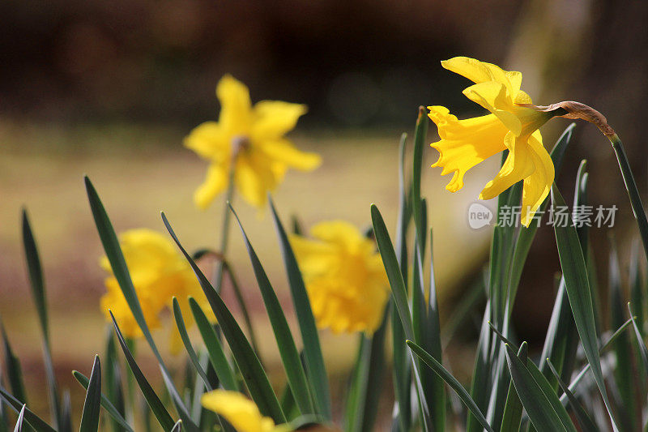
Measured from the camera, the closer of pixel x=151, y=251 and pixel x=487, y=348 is pixel x=487, y=348.
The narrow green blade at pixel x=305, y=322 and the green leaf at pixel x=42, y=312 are 16.1 cm apart.
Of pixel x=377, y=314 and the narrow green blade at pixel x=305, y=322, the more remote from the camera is pixel x=377, y=314.
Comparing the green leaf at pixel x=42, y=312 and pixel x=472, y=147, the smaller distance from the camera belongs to pixel x=472, y=147.
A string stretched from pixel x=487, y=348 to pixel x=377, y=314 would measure 11.8 cm.
